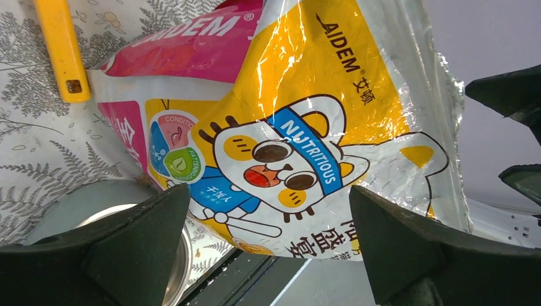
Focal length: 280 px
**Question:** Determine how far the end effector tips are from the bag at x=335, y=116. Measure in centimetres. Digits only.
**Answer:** 6.1

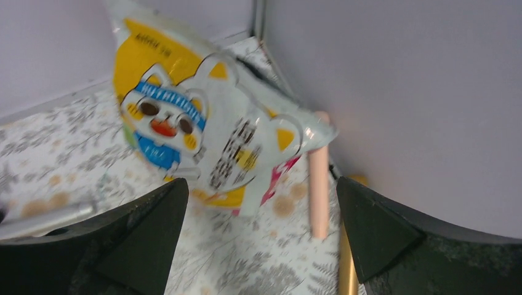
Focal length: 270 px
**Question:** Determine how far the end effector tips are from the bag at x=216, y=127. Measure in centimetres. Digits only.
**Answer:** 16.3

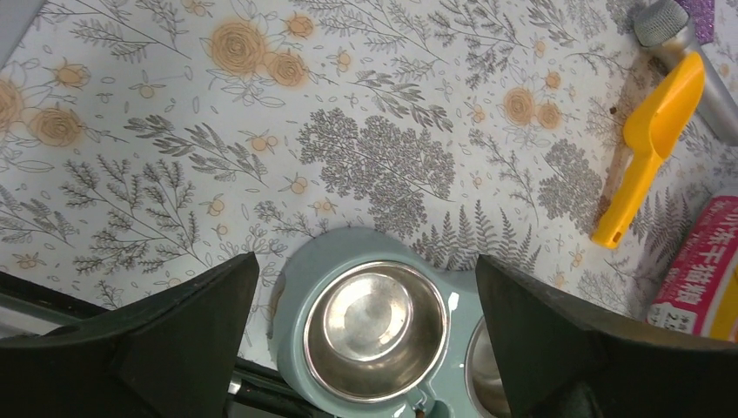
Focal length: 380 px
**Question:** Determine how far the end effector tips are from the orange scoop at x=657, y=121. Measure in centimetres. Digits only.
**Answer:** 41.8

